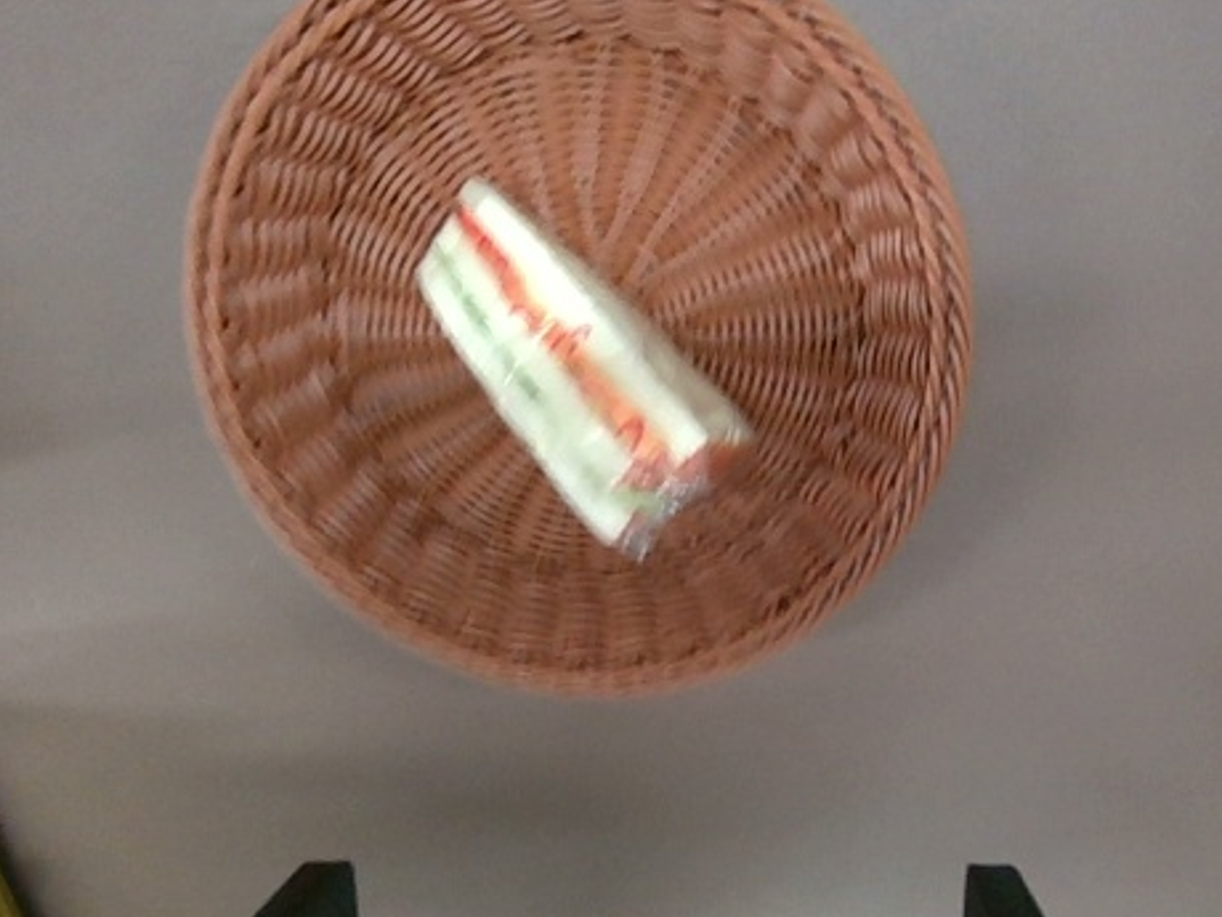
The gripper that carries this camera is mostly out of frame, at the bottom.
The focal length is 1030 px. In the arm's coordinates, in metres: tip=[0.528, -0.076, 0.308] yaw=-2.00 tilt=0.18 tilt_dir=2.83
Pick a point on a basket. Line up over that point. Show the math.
Basket: pixel (612, 62)
Where the gripper would land: (698, 431)
Error right in the picture ≈ -0.030 m
Error up in the picture ≈ 0.148 m
Picture right, in the arm's axes = (cos(yaw), sin(yaw)) = (cos(-2.00), sin(-2.00)) = (-0.416, -0.909)
Picture up, in the arm's axes = (-sin(yaw), cos(yaw)) = (0.909, -0.416)
Move = error right · picture right + error up · picture up = -0.030 · (-0.416, -0.909) + 0.148 · (0.909, -0.416) = (0.147, -0.034) m
New position = tip + move = (0.528, -0.076) + (0.147, -0.034) = (0.675, -0.110) m
Distance to move = √(0.147² + (-0.034)²) = 0.151 m
Already lined up (within 0.02 m)? 0.151 ≥ 0.02, so no
